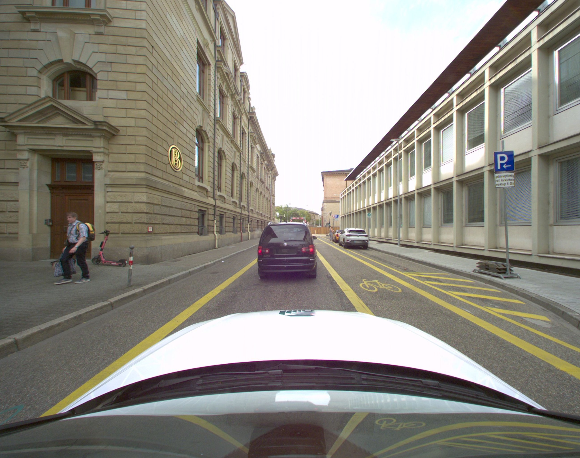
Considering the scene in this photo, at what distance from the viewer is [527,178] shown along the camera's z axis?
8.28 m

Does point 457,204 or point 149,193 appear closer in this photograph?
point 149,193

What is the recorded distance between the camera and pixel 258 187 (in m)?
32.6

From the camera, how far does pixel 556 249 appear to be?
23.9 feet

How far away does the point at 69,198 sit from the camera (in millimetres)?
8640

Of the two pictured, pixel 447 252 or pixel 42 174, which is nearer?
pixel 42 174

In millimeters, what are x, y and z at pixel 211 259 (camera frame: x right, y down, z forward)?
(-3965, 1505, 10408)

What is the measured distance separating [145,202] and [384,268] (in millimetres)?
9515

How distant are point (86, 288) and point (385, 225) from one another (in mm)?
21319

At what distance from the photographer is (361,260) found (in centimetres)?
1055

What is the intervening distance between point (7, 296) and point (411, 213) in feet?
64.8

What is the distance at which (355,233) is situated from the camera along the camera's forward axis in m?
16.4

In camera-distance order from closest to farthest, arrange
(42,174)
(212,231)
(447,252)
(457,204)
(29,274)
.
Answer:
1. (29,274)
2. (42,174)
3. (457,204)
4. (447,252)
5. (212,231)

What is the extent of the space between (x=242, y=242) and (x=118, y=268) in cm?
1449

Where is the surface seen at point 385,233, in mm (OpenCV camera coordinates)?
(8952, 541, 21261)

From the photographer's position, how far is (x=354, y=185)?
114 feet

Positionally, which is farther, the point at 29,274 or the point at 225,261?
the point at 225,261

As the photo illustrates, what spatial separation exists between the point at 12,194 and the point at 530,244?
1905 cm

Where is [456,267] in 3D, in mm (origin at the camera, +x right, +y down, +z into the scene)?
(6086, 1481, 8131)

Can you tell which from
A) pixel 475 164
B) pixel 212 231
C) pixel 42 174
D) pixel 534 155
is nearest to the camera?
pixel 534 155

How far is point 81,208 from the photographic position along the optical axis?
8638 millimetres

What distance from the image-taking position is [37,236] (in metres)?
8.07

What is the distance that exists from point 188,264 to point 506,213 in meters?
13.4
